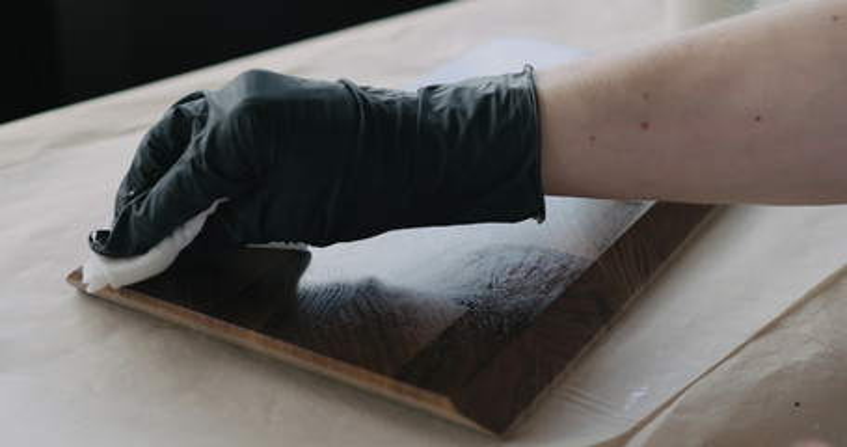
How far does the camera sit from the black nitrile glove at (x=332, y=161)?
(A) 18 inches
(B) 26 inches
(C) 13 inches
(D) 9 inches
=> B
